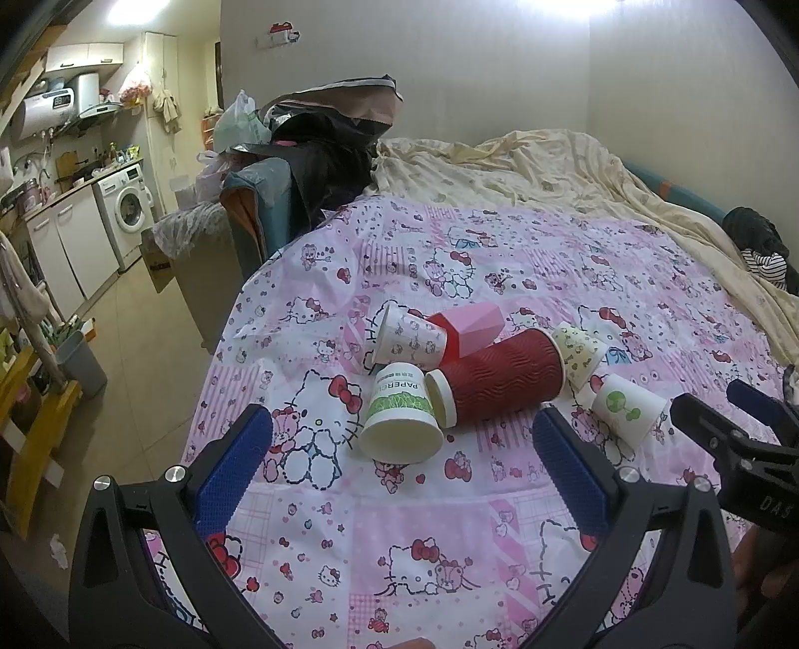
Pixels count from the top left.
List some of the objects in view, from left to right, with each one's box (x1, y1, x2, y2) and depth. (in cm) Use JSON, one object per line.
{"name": "cardboard box", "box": [141, 227, 244, 354], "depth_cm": 69.5}
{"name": "white green paper cup", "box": [359, 362, 443, 465], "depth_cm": 24.0}
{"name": "beige blanket", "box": [366, 130, 799, 364], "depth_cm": 117.7}
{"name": "white green paper cup", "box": [374, 304, 447, 370], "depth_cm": 32.2}
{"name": "red textured paper cup", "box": [425, 329, 565, 428], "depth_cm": 27.3}
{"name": "white green paper cup", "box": [552, 322, 609, 391], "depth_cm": 31.0}
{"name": "white green paper cup", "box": [592, 375, 667, 450], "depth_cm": 24.8}

